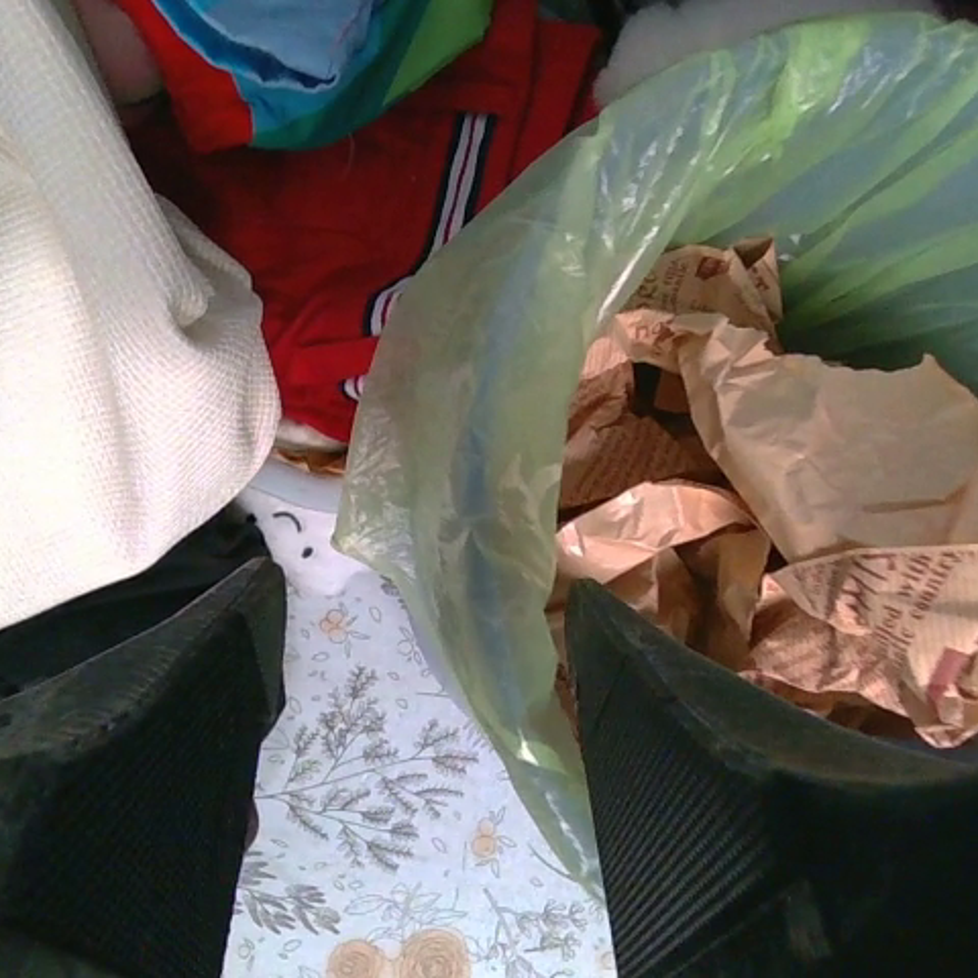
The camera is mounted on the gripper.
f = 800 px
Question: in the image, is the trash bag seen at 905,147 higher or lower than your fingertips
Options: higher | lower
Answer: higher

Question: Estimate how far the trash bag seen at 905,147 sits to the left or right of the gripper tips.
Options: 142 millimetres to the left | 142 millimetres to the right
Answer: 142 millimetres to the right

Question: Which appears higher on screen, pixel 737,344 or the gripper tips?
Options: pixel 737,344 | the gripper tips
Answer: pixel 737,344

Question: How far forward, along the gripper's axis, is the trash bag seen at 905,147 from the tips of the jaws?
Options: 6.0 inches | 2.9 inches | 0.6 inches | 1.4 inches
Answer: 6.0 inches

